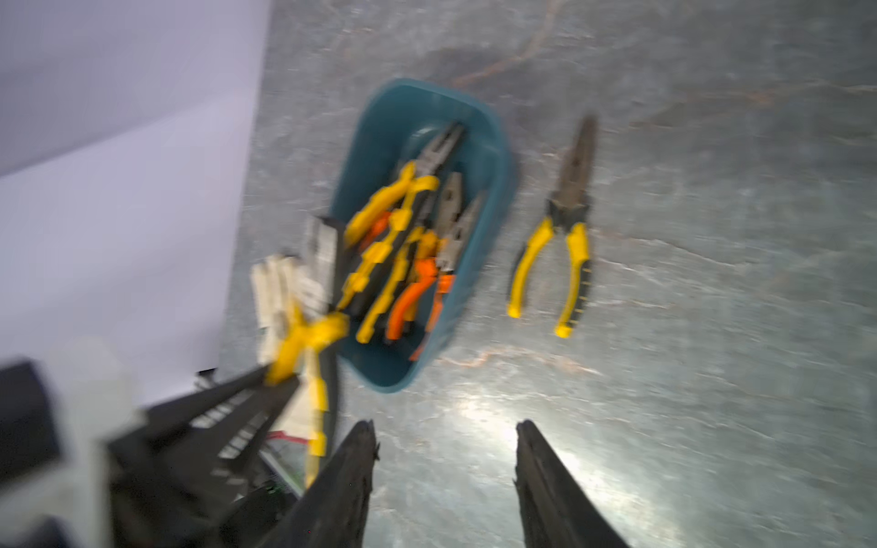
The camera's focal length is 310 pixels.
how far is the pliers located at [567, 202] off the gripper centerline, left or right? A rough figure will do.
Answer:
Right: 10 centimetres
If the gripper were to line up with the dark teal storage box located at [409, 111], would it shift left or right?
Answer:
Left
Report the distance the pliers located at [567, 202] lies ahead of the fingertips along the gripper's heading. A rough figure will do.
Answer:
18 centimetres
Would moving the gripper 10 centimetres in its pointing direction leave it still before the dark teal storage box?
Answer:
Yep
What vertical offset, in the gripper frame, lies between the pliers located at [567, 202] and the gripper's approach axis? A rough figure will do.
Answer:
Up: 2 centimetres
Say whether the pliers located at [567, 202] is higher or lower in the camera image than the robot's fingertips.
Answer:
Higher
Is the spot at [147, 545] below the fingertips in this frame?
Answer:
Yep
